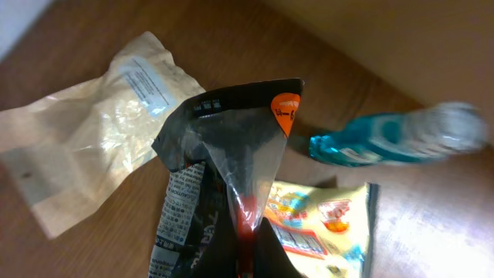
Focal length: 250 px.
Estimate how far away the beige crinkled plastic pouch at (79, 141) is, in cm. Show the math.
Physical span ≈ 22.8 cm
Edges: (16, 181), (187, 75)
Span in pixels = √((187 − 16)² + (181 − 75)²) = 201 px
Depth = focal length × physical span / span in pixels = 250 × 22.8 / 201 = 28.4 cm
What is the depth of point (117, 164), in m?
0.29
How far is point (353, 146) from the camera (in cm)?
22.1
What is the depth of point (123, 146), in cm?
29.4
